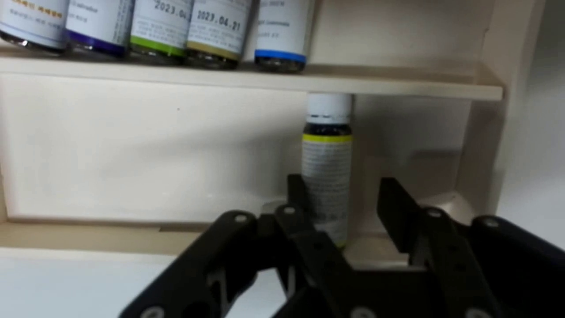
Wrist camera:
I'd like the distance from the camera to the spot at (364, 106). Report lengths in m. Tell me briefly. Along the camera's viewing axis, the spot at (364, 106) is 0.167 m out.
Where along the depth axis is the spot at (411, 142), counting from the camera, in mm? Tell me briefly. Relative to the camera, the spot at (411, 142) sits at a depth of 173 mm.
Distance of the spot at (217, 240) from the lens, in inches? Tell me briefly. The z-distance from the camera to the spot at (217, 240) is 4.1 in.
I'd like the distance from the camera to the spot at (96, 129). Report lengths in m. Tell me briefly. The estimated depth of the spot at (96, 129) from the camera is 0.166 m.
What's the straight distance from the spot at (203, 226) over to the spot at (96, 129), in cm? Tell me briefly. Measured point to point, the spot at (203, 226) and the spot at (96, 129) are 7.5 cm apart.
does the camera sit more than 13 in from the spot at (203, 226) nope
